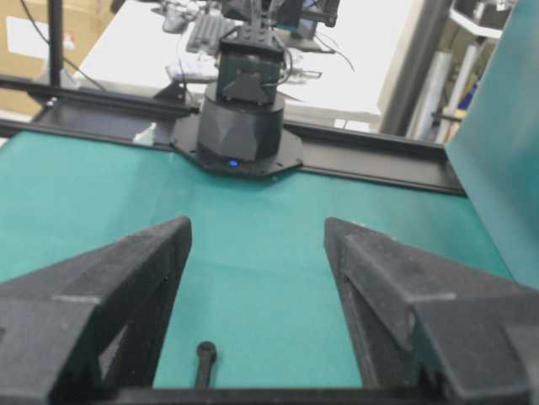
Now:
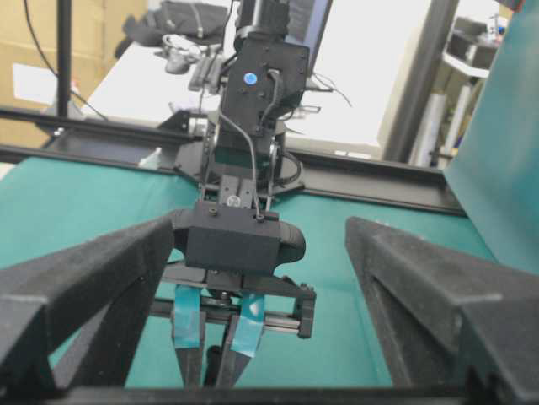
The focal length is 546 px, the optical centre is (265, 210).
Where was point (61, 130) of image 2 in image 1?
[54, 100]
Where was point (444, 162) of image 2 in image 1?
[446, 124]
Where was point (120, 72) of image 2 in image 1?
[116, 30]
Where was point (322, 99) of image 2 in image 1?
[324, 64]
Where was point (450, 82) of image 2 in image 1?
[456, 39]
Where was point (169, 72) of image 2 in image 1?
[166, 31]
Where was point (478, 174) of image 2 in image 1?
[480, 153]
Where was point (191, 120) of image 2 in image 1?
[188, 88]
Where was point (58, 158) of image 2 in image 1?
[51, 132]
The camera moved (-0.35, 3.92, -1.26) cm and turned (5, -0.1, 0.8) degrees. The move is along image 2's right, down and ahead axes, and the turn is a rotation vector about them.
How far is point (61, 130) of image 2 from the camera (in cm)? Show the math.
In image 1: (54, 100)
Lens distortion: small
With the camera's turn undone = (54, 100) rotated by (-5, 0.1, -0.8) degrees = (57, 152)
Shift in y = 152 − 130 = 22 px
Pixels from centre = 152 − 210 = -58 px
Depth = (focal length × move down − pixels from centre × move ahead) ÷ shift = (546 × 3.92 − (-58) × (-1.26)) ÷ 22 = (2140.32 − 73.08) ÷ 22 = 2067.24 ÷ 22 = 94.0 cm
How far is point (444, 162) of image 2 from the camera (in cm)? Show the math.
In image 1: (446, 124)
Lens distortion: small
With the camera's turn undone = (446, 124) rotated by (-5, 0.1, -0.8) degrees = (444, 170)
Shift in y = 170 − 162 = 8 px, too small to triangulate
Estimated depth ≈ 287.8 cm
